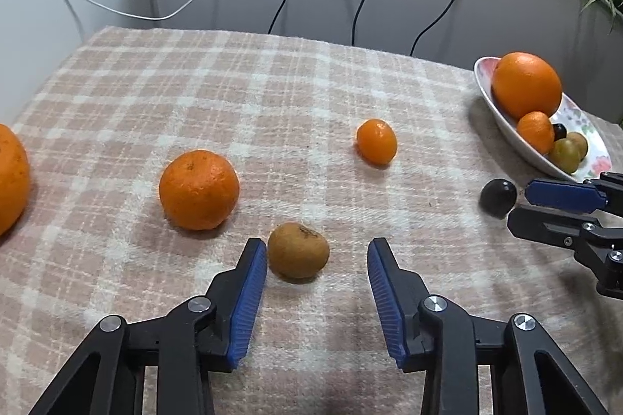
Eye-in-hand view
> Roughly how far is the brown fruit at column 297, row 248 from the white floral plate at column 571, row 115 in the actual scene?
around 33.5 cm
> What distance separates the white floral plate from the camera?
around 25.5 cm
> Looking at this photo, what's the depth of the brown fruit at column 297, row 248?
around 12.7 cm
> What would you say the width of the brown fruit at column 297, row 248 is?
around 2.7 cm
